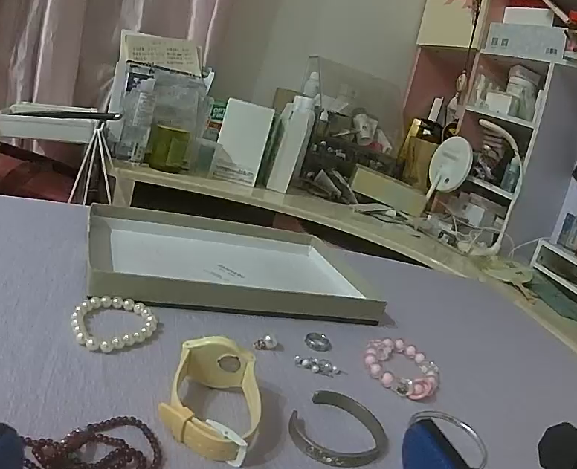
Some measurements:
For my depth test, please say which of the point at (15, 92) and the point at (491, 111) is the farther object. the point at (491, 111)
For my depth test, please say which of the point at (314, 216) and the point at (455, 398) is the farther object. the point at (314, 216)
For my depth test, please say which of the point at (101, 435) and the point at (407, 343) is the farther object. the point at (407, 343)
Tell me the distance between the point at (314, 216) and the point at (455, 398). 26.0 inches
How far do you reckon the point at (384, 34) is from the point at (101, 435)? 59.3 inches
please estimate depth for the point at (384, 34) 55.9 inches
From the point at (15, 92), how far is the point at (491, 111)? 51.5 inches
